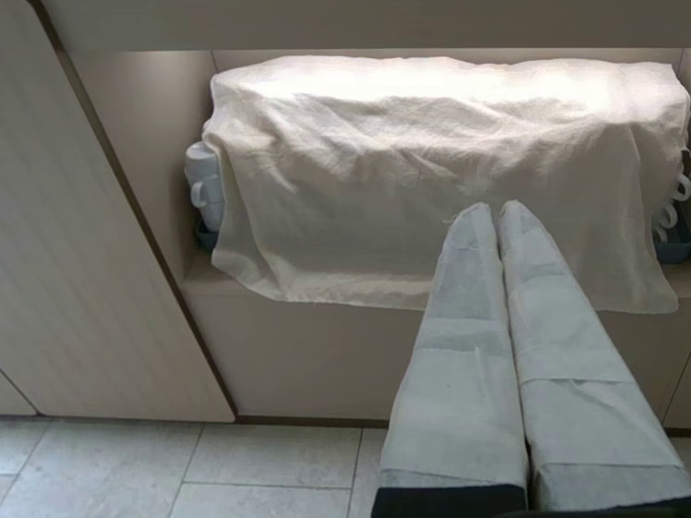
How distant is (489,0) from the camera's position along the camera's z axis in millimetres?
591

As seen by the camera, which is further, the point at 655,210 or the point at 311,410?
the point at 311,410

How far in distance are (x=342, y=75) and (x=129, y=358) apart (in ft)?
2.04

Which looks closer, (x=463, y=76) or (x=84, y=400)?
(x=463, y=76)

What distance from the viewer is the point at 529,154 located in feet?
2.76

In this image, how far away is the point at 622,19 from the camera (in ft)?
1.89

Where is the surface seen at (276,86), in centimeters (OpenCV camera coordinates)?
(-10.5, -27.5, 98.6)

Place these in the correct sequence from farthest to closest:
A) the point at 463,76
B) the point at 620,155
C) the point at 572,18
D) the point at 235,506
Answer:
the point at 235,506
the point at 463,76
the point at 620,155
the point at 572,18

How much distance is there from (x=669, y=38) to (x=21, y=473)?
4.463ft

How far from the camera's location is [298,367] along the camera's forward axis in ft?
3.62

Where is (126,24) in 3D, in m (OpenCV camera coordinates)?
(-0.231, -0.253, 0.691)

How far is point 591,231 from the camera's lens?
84.2 centimetres

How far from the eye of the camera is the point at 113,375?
1186mm

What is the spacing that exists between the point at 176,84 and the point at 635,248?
28.41 inches

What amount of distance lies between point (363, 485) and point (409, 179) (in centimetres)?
59.7

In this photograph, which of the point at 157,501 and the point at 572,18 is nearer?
the point at 572,18

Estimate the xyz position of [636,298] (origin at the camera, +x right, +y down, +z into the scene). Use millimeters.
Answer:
(435, 60, 844)

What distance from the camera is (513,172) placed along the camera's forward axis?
33.45 inches

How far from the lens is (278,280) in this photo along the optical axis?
38.35 inches

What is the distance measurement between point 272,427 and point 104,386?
32.0 centimetres

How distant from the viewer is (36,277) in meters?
1.01

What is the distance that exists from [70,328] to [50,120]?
1.428 ft

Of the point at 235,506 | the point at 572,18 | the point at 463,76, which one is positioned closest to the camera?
the point at 572,18
